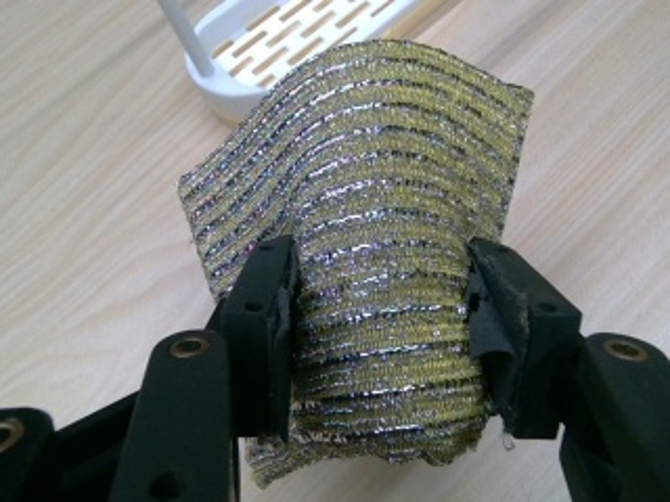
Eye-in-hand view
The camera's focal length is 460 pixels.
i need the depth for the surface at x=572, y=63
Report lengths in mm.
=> Around 212 millimetres.
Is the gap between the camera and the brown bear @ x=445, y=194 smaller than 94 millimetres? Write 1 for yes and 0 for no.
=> Brown bear not found.
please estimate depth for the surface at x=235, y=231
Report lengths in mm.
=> Around 131 millimetres.
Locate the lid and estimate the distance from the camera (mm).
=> Not visible.
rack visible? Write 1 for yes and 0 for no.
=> 1
